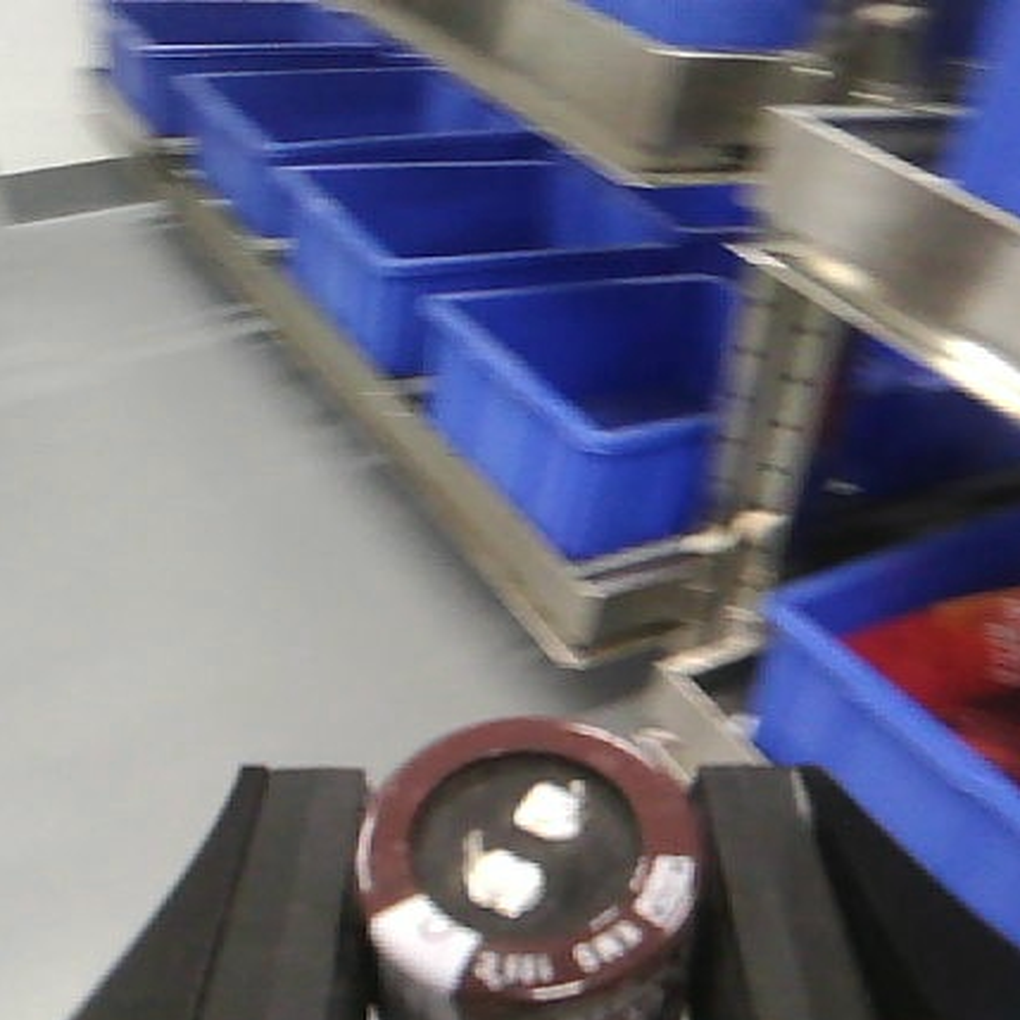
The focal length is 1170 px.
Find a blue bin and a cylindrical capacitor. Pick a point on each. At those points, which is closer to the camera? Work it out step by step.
Blue bin: pixel (531, 410), depth: about 124.0 cm
Cylindrical capacitor: pixel (531, 850), depth: about 11.2 cm
Comparison: 11.2 < 124.0
Closer: cylindrical capacitor
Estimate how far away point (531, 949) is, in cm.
10.4
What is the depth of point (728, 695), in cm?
117.0
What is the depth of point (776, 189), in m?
0.866
